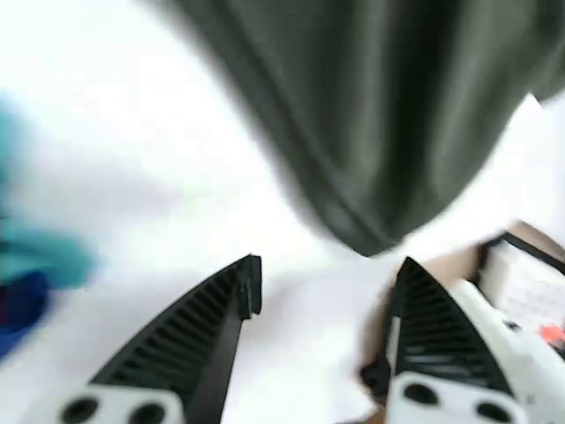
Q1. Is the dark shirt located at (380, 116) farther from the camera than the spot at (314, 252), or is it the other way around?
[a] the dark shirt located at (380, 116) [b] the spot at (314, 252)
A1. b

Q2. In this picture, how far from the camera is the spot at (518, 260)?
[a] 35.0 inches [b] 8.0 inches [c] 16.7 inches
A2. b

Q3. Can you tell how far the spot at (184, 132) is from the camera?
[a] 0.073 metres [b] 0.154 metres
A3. b

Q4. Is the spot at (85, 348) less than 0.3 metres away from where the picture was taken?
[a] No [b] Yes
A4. b

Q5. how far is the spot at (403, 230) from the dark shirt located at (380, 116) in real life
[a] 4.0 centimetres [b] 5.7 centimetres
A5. b

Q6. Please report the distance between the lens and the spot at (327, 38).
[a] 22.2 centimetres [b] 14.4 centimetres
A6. b

